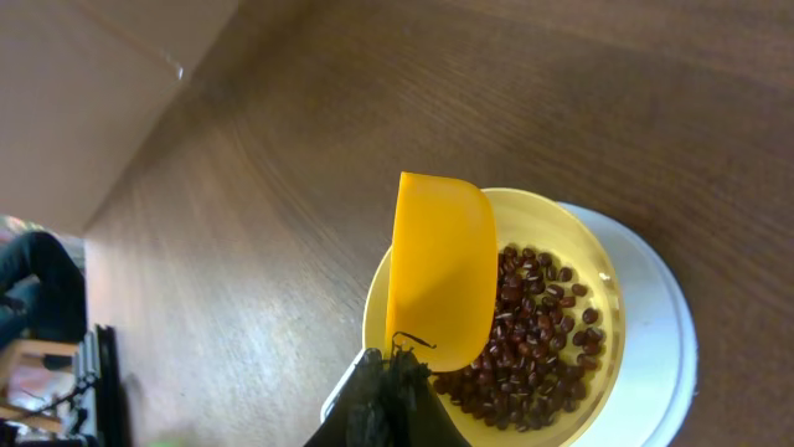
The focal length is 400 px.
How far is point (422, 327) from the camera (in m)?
0.12
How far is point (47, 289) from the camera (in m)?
1.28
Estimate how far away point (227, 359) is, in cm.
39.6
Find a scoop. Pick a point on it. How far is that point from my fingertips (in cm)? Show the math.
Where the fingertips would meet: pixel (392, 370), depth ≈ 9.5 cm
Scoop: pixel (442, 268), depth ≈ 11.8 cm
Ahead = object depth − fingertip depth = 11.8 − 9.5 = 2.3 cm
Right of the fingertips ≈ 1.4 cm
Down from the fingertips ≈ -2.1 cm
Straight-line distance = √(ahead² + right² + down²) = √(2.3² + 1.4² + (-2.1)²) = 3.4 cm
